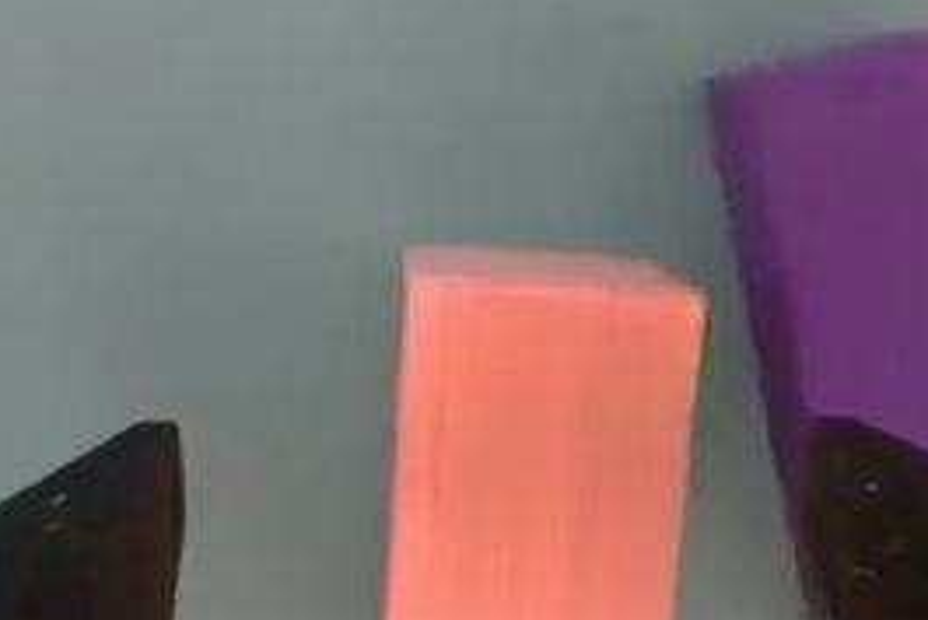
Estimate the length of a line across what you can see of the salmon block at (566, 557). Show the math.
Real size ≈ 2.7 cm
Opposite edges: (389, 546), (676, 564)
Apparent size = sqrt((676 - 389)^2 + (564 - 546)^2) = 288 px
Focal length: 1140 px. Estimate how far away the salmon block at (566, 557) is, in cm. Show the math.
Depth = focal length * real size / apparent size = 1140 * 2.7 / 288 = 10.7 cm
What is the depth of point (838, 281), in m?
0.117
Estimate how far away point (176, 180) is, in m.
0.129
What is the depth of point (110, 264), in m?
0.131
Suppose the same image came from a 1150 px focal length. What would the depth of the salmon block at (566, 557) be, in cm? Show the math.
Depth = focal length * real size / apparent size = 1150 * 2.7 / 288 = 10.8 cm
